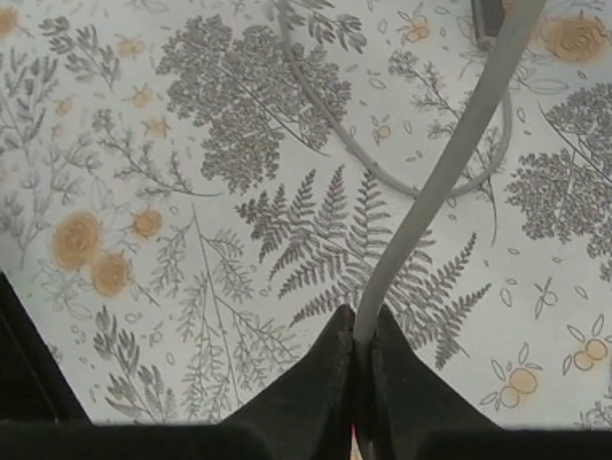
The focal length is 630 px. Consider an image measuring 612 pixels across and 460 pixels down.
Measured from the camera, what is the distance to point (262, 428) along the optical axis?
77mm

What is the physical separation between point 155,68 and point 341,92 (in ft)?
0.48

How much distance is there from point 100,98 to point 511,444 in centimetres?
46.8

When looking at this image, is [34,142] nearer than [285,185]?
No

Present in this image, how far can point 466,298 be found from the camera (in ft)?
1.02

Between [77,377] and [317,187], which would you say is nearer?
[317,187]

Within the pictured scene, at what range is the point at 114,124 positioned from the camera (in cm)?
44.9

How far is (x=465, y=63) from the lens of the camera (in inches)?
13.82

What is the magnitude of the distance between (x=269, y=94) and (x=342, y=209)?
0.10 metres

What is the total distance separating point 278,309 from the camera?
13.96 inches

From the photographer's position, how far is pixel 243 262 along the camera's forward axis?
37.3cm

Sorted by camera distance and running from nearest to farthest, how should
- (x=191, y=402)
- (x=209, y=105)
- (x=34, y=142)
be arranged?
(x=191, y=402) < (x=209, y=105) < (x=34, y=142)

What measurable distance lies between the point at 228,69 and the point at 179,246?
0.12 m

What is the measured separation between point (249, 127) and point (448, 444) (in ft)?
1.23

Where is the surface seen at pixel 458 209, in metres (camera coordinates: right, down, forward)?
(0.081, -0.011, 0.328)

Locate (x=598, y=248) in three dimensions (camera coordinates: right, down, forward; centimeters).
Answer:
(14.1, 0.9, 29.3)

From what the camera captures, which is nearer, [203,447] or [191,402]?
[203,447]

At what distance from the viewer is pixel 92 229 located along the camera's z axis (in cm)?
42.9

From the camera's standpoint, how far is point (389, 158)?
0.35 meters

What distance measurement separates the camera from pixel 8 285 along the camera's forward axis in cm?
44.5

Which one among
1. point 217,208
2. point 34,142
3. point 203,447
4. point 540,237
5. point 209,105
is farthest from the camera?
point 34,142

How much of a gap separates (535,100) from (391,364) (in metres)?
0.27

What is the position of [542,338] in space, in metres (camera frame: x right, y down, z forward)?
(0.113, 0.052, 0.292)
